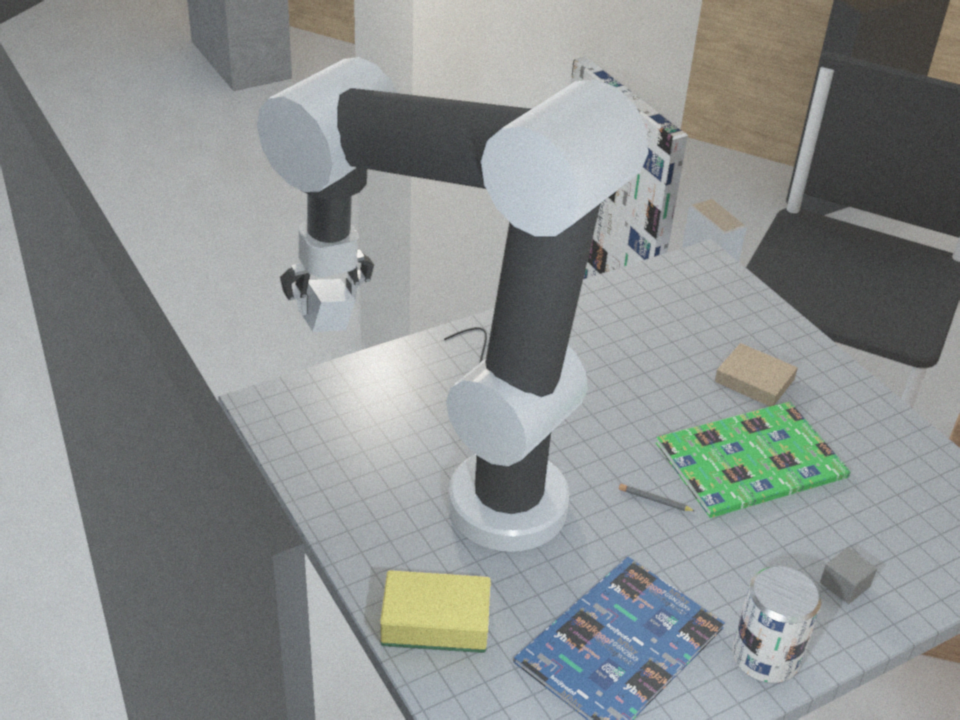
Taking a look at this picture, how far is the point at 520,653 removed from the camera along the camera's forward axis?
4.459ft

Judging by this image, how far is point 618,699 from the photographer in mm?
1320

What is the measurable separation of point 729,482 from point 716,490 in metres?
0.02

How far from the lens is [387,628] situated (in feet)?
4.42

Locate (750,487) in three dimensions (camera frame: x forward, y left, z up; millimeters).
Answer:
(1562, -331, -156)

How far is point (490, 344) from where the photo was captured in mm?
1347

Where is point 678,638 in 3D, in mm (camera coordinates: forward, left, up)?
(1384, -215, -302)

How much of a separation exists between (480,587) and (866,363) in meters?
2.13

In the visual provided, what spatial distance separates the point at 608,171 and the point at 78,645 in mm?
1765

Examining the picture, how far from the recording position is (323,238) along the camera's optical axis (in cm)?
145.4

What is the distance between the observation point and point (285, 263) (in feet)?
11.40

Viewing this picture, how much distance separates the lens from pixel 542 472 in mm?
1459

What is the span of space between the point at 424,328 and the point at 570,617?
1612 mm

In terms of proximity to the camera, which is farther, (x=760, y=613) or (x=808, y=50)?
(x=808, y=50)

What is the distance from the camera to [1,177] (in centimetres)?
373.4

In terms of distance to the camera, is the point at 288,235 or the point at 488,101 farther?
the point at 288,235

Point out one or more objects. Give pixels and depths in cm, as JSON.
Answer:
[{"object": "cube", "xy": [328, 305], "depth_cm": 152.0}]

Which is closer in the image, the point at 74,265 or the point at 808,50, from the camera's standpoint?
the point at 74,265
